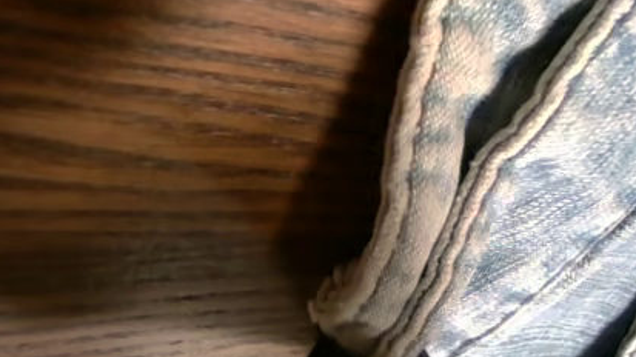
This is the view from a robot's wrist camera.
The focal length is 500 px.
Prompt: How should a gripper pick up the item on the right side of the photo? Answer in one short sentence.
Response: Pinch a raised fold of the soft fabric and lift it gently.

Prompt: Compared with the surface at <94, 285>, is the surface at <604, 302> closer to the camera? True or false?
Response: False.

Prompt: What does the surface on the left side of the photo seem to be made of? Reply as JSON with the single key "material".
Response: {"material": "wood"}

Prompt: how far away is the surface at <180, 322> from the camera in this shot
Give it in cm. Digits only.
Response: 8.4

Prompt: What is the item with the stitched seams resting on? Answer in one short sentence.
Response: It is resting on a brown surface with dark grain lines.

